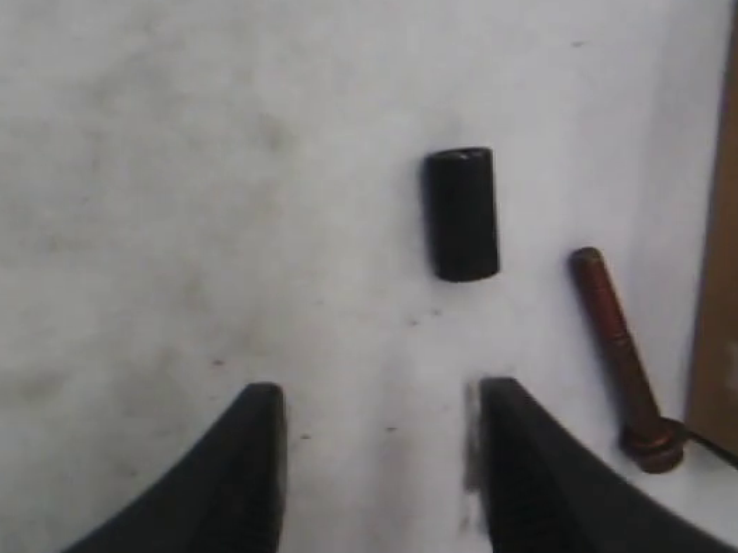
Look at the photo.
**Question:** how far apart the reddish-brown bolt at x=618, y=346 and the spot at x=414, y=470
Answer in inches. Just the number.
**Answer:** 2.8

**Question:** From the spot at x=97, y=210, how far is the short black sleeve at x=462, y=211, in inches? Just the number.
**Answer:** 3.4

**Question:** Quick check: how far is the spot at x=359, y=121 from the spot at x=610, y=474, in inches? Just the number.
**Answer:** 4.4

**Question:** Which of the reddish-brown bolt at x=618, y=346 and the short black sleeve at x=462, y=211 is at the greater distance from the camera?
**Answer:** reddish-brown bolt

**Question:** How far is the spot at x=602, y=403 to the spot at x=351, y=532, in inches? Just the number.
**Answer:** 3.4

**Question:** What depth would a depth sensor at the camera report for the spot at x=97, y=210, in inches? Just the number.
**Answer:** 6.2

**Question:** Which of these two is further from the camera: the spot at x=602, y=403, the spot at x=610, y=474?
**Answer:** spot at x=602, y=403

